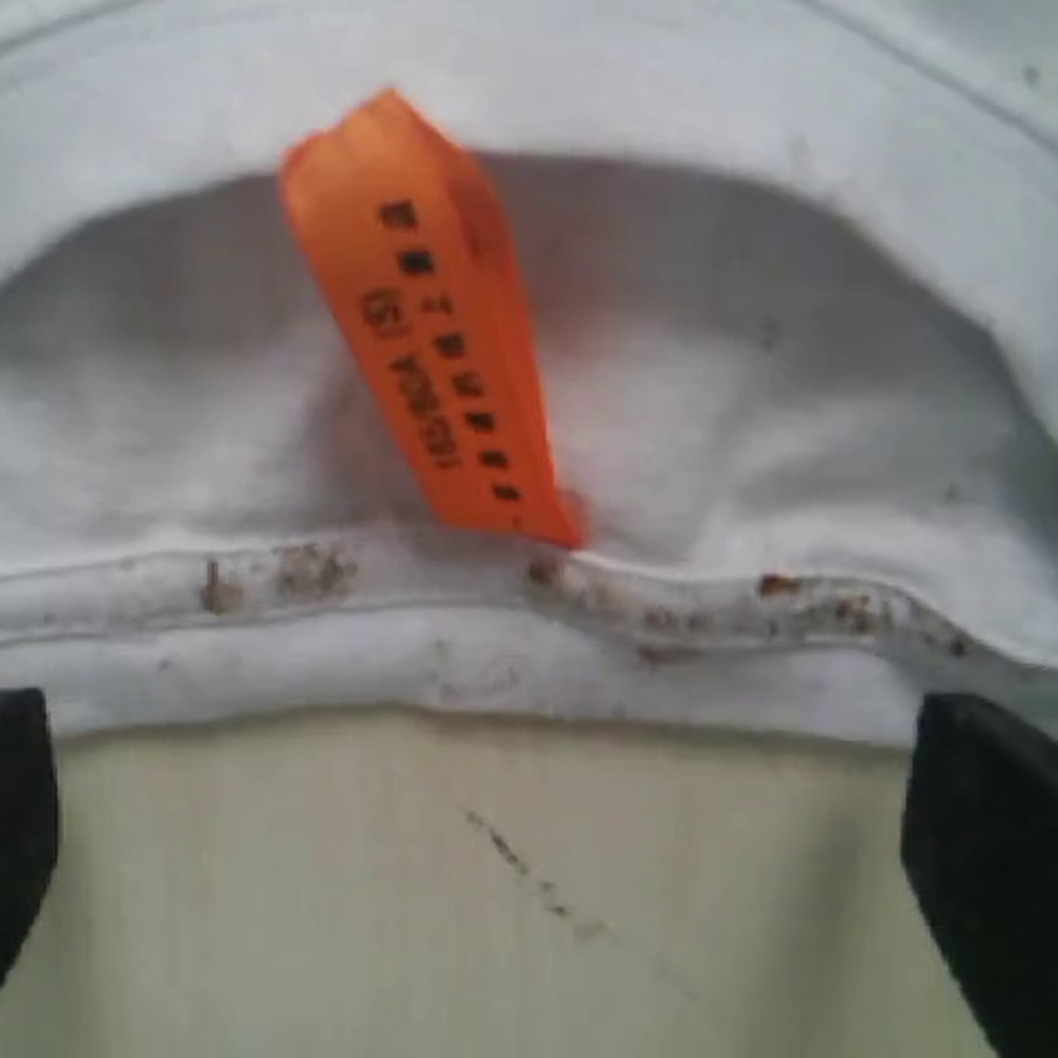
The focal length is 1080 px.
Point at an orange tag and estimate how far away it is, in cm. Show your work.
Location: (439, 331)
Edges: (365, 377), (525, 298)
Apparent size = √((525 − 365)² + (377 − 298)²) = 178 px
True size ≈ 1.8 cm
Depth = focal length × true size ÷ apparent size = 1080 × 1.8 ÷ 178 = 10.9 cm
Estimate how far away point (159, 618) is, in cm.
12.6
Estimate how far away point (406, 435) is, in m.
0.108
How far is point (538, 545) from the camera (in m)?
0.123
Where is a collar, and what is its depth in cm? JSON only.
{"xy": [439, 616], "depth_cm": 12.7}
